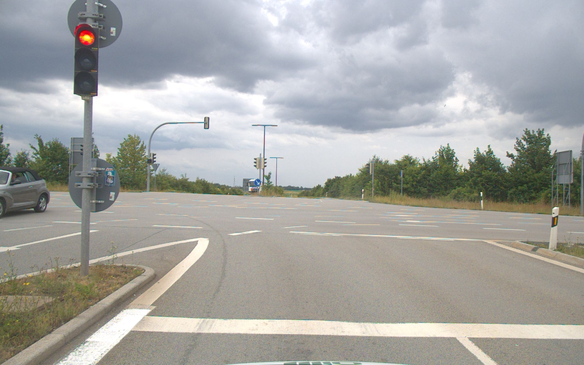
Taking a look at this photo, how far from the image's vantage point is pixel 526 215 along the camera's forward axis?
25.4 metres

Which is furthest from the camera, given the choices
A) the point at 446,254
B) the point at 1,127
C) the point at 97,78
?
the point at 1,127

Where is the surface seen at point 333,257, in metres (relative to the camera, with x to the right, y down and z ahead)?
(0.74, 1.49, 9.88)

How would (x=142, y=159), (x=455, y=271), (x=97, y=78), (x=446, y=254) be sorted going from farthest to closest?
(x=142, y=159) → (x=446, y=254) → (x=455, y=271) → (x=97, y=78)

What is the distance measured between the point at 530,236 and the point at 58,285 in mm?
13339

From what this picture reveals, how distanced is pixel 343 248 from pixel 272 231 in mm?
3389

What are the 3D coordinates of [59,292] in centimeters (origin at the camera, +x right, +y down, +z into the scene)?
(-258, 117, 533)

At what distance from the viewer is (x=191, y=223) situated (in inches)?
605

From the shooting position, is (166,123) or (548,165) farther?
(166,123)

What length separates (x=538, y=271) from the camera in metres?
8.84

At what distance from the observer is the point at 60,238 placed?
11.3m

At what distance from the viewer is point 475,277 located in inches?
320

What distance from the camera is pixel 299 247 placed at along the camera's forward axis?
11127 mm

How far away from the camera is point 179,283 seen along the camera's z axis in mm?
7082

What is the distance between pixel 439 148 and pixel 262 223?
35.0 meters

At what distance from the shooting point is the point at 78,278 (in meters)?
6.65

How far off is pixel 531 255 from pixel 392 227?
576 centimetres

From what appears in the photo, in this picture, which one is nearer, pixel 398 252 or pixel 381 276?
pixel 381 276

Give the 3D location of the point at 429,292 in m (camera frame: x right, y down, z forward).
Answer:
(1.85, 1.50, 6.85)

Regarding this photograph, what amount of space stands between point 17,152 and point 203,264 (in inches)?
1702

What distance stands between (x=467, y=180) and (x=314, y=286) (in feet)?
139

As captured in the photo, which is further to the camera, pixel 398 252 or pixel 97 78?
pixel 398 252

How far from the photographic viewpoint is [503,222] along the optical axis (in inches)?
783
